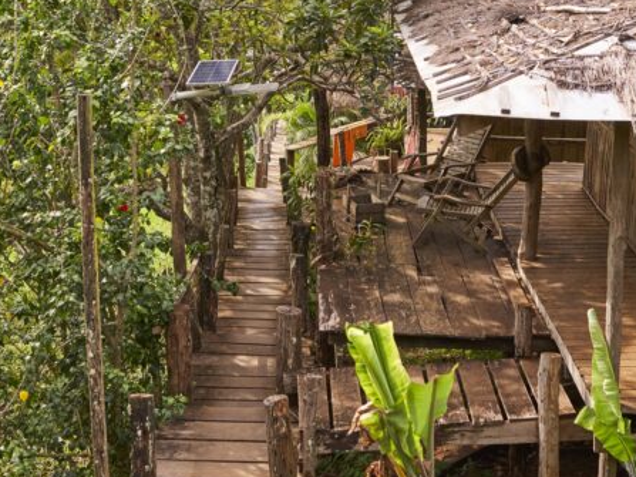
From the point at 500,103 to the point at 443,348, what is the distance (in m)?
3.58

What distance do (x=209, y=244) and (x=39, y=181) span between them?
13.1 ft

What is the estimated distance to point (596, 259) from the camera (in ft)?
34.5

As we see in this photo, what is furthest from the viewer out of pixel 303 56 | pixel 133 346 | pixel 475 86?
pixel 303 56

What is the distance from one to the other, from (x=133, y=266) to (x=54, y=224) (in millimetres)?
595

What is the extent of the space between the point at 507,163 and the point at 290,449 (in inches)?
338

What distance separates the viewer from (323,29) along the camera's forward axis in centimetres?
950

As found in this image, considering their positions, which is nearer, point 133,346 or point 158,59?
point 133,346

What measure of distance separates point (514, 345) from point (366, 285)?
1.65 m

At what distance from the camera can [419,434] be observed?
195 inches

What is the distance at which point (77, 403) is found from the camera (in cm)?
751

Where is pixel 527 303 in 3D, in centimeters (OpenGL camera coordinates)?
(181, -56, -975)

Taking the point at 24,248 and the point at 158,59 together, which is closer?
the point at 24,248

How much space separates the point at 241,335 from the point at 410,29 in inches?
128

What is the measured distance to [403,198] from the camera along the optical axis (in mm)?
11629

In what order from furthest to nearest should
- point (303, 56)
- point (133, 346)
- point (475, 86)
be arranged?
point (303, 56), point (133, 346), point (475, 86)

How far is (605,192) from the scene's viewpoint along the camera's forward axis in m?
11.8

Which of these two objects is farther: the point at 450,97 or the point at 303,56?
the point at 303,56

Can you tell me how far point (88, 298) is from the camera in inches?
238

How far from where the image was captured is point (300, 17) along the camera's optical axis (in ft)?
30.9

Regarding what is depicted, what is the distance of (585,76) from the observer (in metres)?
6.69

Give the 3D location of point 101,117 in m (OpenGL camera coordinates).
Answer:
(-1.39, 0.77, -7.05)

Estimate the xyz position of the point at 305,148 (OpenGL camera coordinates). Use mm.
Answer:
(-202, 1399, -17258)
